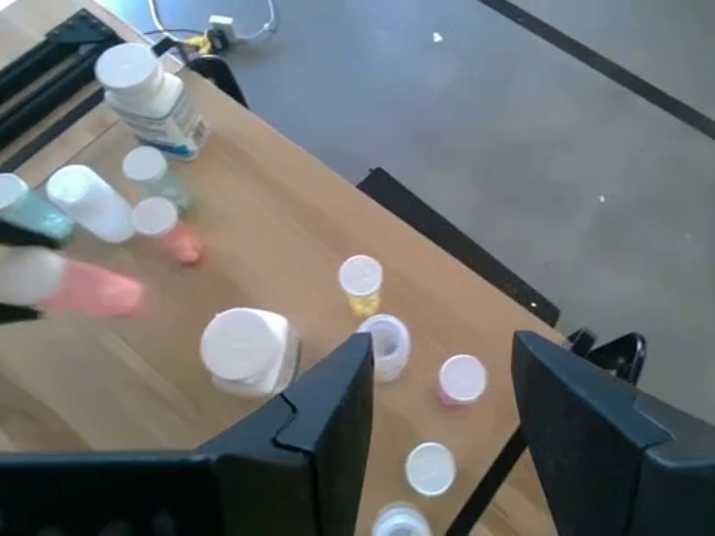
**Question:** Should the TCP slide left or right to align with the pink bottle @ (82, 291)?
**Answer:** left

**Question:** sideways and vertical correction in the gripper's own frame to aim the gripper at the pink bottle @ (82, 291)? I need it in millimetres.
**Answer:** Move 176 millimetres left and 41 millimetres down.

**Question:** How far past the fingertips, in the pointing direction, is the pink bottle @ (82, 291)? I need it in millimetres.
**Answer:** 128 millimetres more.

